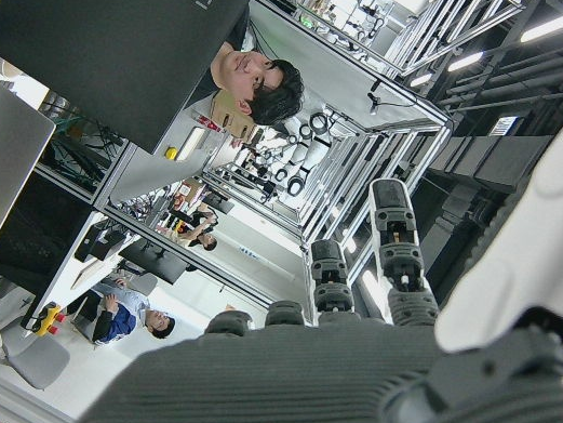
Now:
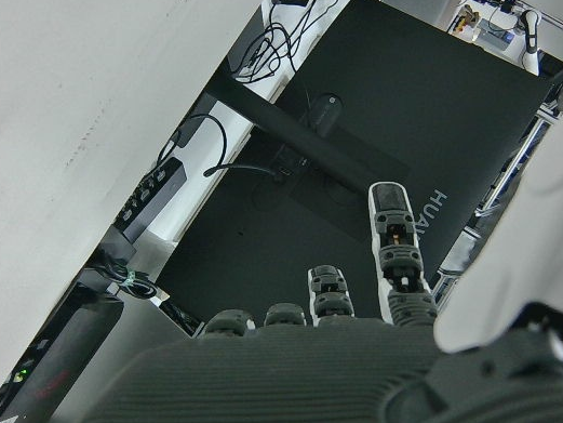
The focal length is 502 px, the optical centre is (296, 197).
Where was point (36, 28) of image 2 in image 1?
out of view
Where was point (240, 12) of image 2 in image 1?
out of view
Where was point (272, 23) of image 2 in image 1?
out of view
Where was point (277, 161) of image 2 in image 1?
out of view
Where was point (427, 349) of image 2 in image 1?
on the gripper
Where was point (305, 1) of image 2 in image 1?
out of view
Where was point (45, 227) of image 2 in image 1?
out of view
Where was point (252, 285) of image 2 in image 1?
[69, 36]
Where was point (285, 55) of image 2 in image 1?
out of view
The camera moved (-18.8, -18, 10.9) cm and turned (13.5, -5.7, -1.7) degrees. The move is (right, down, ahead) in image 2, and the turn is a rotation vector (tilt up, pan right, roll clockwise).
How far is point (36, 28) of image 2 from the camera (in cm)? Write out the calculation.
Same point in image 1: out of view, so can't triangulate
Estimated depth ≈ 29.7 cm
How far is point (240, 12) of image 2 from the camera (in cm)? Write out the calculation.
Same point in image 1: out of view, so can't triangulate
Estimated depth ≈ 51.4 cm
